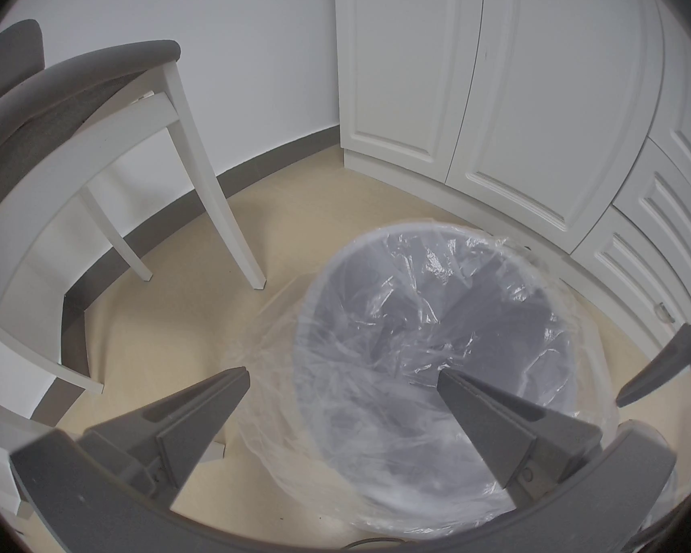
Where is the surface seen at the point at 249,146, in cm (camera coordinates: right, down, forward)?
(-33.9, -45.7, 61.4)

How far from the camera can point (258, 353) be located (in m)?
0.355

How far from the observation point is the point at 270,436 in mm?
270

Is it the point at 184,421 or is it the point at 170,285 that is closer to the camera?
the point at 184,421

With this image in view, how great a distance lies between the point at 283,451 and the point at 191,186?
0.740m

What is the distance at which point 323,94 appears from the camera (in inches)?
27.06

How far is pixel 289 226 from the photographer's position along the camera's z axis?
0.560 m

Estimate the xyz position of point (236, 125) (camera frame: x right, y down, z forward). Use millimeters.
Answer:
(-356, -491, 531)

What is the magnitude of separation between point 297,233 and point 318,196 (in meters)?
0.186

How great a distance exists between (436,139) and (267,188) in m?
0.575

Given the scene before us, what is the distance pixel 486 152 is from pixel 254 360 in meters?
0.682

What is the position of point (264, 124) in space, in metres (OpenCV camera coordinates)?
(-0.288, -0.539, 0.600)

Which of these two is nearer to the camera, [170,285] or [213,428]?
[213,428]

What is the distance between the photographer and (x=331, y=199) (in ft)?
2.075

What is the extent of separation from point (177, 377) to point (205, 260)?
0.301 metres

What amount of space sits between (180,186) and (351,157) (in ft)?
1.957

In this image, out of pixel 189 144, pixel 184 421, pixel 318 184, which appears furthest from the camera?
pixel 318 184

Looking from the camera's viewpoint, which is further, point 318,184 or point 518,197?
point 318,184

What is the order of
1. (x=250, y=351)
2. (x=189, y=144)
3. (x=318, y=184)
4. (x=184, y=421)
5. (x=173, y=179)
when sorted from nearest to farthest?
(x=184, y=421)
(x=189, y=144)
(x=250, y=351)
(x=173, y=179)
(x=318, y=184)

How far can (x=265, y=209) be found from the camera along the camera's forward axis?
608 mm

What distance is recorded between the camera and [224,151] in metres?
0.555

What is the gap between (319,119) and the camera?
75.9 centimetres

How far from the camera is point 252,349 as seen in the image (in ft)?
1.179
